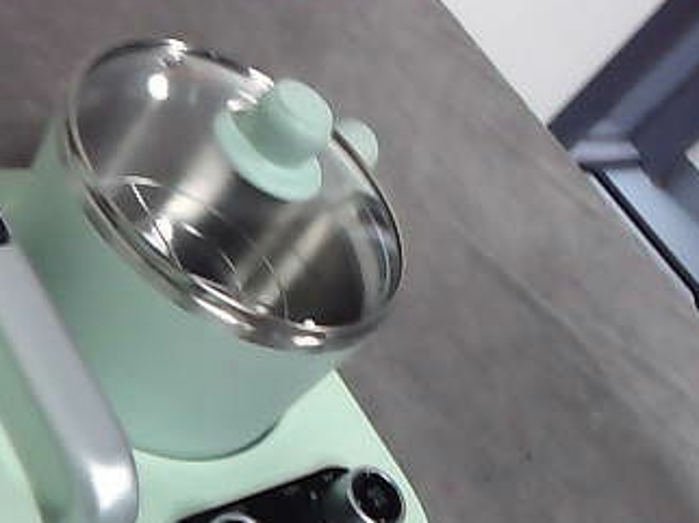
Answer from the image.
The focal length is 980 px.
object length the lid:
15.1 cm
